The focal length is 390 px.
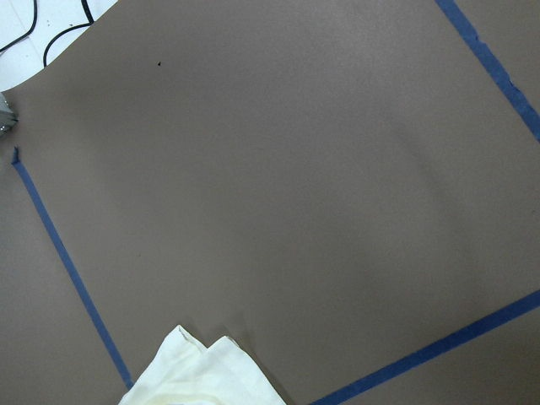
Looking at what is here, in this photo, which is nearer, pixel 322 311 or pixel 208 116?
pixel 322 311

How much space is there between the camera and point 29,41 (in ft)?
1.710

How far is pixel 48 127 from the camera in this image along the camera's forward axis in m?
0.391

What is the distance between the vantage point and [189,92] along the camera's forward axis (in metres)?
0.347

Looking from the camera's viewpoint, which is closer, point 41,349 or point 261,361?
point 261,361

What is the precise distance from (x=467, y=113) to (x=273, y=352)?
0.238 meters

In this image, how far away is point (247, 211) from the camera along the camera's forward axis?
0.331 meters

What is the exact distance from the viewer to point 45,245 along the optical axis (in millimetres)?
391

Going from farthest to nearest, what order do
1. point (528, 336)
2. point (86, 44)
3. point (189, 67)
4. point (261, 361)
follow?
point (86, 44) → point (189, 67) → point (261, 361) → point (528, 336)

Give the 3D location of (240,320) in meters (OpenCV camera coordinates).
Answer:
(-0.026, 0.101, 0.332)

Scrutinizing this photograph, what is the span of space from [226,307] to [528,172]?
25.3 cm

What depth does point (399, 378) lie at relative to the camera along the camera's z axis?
11.58 inches

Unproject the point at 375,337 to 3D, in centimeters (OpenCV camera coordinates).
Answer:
(8.0, 10.4, 30.0)

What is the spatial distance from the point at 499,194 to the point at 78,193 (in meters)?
0.365

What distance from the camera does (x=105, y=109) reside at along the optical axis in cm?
37.2

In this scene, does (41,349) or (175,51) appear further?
(41,349)

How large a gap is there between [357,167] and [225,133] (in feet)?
0.380

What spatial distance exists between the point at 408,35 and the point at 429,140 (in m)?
0.081

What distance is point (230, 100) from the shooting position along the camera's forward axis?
0.336m

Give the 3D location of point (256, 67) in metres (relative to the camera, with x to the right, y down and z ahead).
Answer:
(-0.012, -0.113, 0.329)

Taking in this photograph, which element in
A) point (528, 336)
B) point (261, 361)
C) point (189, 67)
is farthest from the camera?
point (189, 67)

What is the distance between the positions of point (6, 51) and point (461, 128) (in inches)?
22.93

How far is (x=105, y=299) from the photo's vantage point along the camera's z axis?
0.371 m
